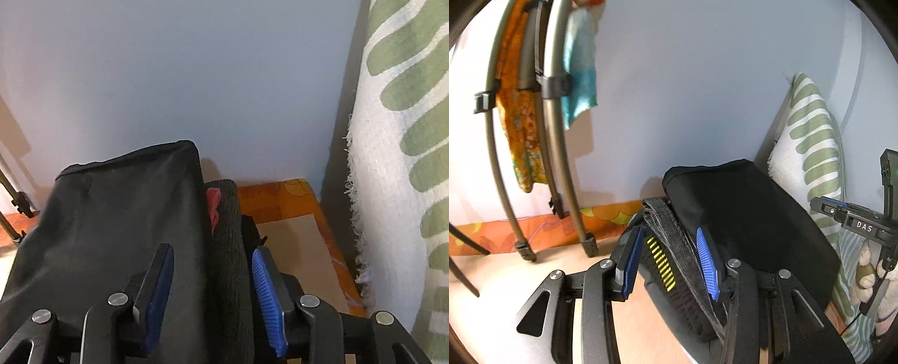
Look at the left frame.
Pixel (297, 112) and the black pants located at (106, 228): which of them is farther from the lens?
Pixel (297, 112).
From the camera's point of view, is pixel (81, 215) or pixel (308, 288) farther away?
Pixel (308, 288).
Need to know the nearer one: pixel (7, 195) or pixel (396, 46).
Pixel (396, 46).
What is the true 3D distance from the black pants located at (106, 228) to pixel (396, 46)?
Approximately 0.324 metres.
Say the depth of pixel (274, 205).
Approximately 0.400 metres.
